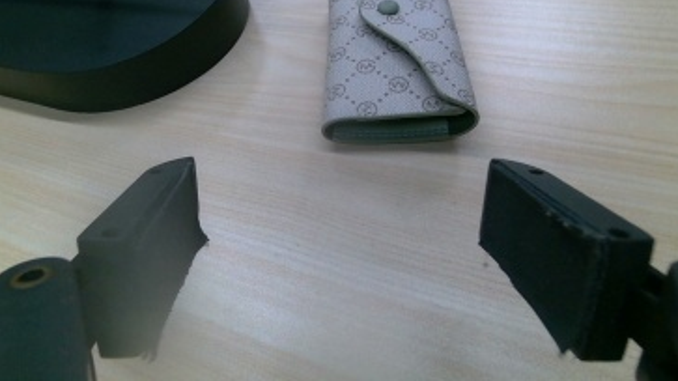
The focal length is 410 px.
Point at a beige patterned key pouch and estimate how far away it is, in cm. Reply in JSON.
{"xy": [398, 88], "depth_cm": 17.4}
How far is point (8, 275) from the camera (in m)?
0.063
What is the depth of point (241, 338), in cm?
14.2
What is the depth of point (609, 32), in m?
0.207
